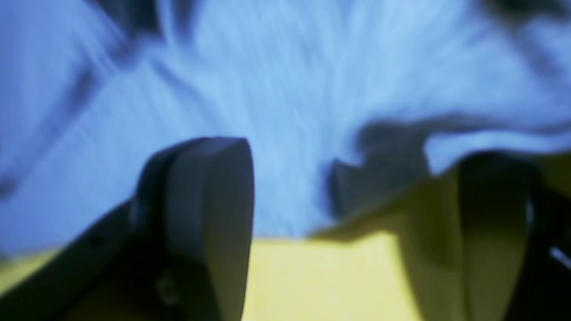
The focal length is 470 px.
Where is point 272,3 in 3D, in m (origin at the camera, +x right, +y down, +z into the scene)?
(-0.004, -0.059, 0.187)

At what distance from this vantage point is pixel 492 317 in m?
0.081

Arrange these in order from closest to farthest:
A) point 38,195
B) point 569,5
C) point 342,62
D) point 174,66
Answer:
point 569,5 → point 342,62 → point 174,66 → point 38,195

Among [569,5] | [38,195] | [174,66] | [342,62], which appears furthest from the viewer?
[38,195]

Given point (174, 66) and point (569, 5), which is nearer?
point (569, 5)

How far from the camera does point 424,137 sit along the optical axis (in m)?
0.131

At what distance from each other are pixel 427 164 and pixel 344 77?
0.044 metres

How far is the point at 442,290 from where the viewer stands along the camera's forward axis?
0.122 meters

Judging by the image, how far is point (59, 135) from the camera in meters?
0.347

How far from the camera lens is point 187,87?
229 millimetres

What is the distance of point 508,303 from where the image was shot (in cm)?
7.6

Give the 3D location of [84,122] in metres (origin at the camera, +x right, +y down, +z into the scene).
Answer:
(-0.122, -0.023, 0.316)

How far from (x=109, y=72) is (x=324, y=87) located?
175mm

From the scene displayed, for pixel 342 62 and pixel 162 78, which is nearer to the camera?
pixel 342 62

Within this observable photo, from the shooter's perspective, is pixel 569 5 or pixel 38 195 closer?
pixel 569 5

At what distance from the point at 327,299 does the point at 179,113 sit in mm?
122

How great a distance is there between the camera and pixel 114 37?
0.292 meters

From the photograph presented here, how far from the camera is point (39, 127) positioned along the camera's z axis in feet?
1.242

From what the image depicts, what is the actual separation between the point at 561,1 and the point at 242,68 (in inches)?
4.83

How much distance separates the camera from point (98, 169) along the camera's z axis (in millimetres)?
296

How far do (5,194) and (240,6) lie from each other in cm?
32.6

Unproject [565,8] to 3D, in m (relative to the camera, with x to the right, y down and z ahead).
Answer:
(0.065, -0.036, 0.105)

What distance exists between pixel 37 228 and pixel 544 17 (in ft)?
1.188
